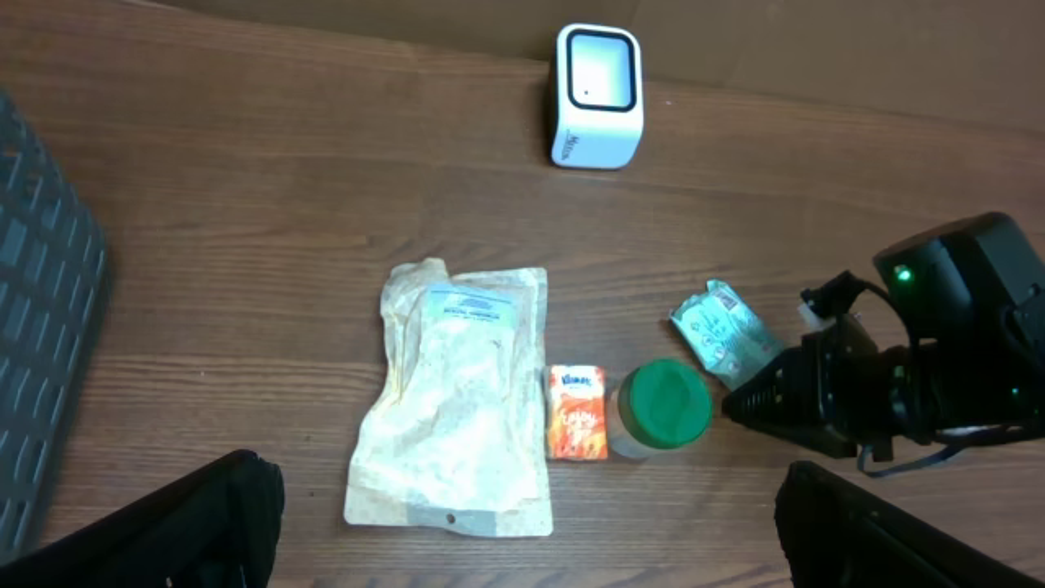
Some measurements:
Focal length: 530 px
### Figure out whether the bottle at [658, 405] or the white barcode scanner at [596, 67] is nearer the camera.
the bottle

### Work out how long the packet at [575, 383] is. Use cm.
7.5 cm

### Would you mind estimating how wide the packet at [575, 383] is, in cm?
4.7 cm

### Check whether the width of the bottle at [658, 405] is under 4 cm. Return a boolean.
false

